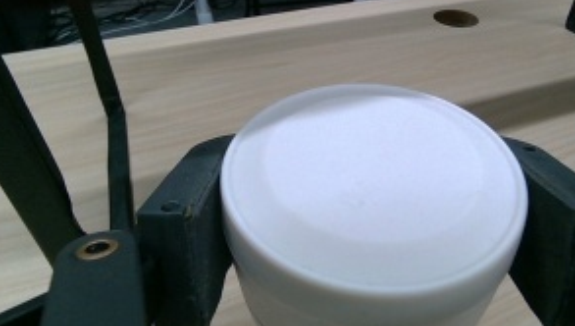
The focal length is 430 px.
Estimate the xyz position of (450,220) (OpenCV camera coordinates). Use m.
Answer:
(0.026, 0.009, 0.067)

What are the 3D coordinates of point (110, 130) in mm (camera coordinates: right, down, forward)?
(-127, -24, 321)

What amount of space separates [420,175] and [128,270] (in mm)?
49

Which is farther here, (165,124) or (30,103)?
(30,103)

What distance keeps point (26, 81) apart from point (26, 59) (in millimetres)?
45

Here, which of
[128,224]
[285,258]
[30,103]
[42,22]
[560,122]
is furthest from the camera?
[42,22]

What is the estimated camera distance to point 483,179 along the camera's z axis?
0.238ft

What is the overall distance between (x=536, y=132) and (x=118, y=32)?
1936 mm

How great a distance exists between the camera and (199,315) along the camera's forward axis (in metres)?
0.08

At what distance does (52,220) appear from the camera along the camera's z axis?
0.450 ft

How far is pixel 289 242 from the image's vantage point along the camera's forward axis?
0.217ft

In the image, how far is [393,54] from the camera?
0.40m

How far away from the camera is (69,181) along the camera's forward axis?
283 mm

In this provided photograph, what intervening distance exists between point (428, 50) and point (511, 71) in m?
0.08

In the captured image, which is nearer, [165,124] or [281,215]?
[281,215]

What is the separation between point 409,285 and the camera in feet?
0.20

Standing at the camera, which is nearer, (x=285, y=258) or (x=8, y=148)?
(x=285, y=258)

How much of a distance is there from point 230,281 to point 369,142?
160mm

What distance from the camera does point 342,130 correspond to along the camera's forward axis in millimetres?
83

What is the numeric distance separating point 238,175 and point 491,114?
0.962 ft

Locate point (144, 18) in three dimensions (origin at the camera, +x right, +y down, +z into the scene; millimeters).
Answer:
(-659, -671, 2011)

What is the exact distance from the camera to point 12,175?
0.12 m

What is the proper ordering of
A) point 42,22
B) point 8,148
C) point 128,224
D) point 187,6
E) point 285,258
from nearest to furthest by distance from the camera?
point 285,258 < point 8,148 < point 128,224 < point 42,22 < point 187,6
